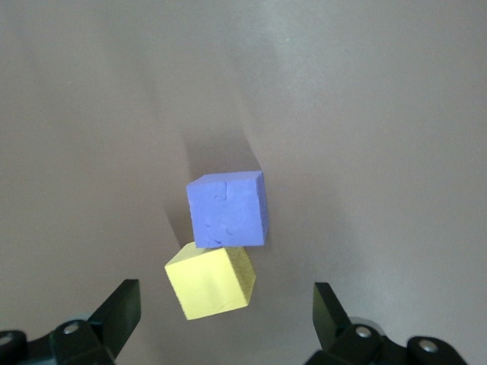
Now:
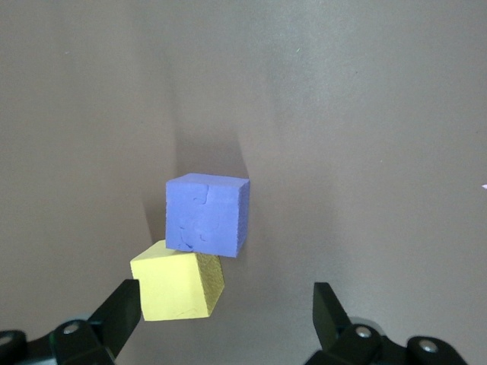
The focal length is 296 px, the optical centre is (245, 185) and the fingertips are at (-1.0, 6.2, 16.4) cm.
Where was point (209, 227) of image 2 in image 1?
[234, 221]
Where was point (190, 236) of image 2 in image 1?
[217, 232]
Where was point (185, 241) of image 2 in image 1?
[213, 238]
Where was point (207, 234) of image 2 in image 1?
[233, 228]
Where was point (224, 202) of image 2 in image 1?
[243, 195]
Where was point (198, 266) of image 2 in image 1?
[229, 260]
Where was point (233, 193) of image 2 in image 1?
[251, 184]
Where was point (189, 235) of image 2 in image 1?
[216, 231]
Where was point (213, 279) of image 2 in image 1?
[244, 270]
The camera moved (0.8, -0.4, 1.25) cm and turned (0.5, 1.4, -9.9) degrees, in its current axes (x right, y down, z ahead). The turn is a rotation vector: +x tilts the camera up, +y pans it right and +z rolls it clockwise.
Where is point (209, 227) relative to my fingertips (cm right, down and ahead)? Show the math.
In image 1: (234, 221)
Lens distortion: small, but the shift is too small to rely on once the turn is undone
Depth by eye ~ 24.5 cm
Right of the camera = (x - centre x) * depth / focal length = (209 - 245) * 24.5 / 296 = -3.0 cm
Down from the camera = (y - centre y) * depth / focal length = (227 - 185) * 24.5 / 296 = 3.5 cm
Offset = (right, down, depth) - fingertips = (-3.0, 3.5, 24.5) - (-1.0, 6.2, 16.4) = (-2.0, -2.7, 8.1) cm
Between the fingers? no
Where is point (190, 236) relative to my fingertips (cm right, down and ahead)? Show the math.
In image 1: (217, 232)
Lens distortion: small
With the camera's turn undone = (217, 232) rotated by (-0.5, -1.4, 9.9) degrees = (202, 229)
Shift in x = 202 - 190 = 12 px
Pixels from centre = 202 - 245 = -43 px
Depth = (focal length * move right - pixels from centre * move ahead) / shift = (296 * 0.8 - (-43) * 1.25) / 12 = (236.8 - (-53.75)) / 12 = 290.55 / 12 = 24.2 cm
Right of the camera = (x - centre x) * depth / focal length = (190 - 245) * 24.2 / 296 = -4.5 cm
Down from the camera = (y - centre y) * depth / focal length = (236 - 185) * 24.2 / 296 = 4.2 cm
Offset = (right, down, depth) - fingertips = (-4.5, 4.2, 24.2) - (-1.0, 6.2, 16.4) = (-3.5, -2.0, 7.8) cm
Between the fingers? no
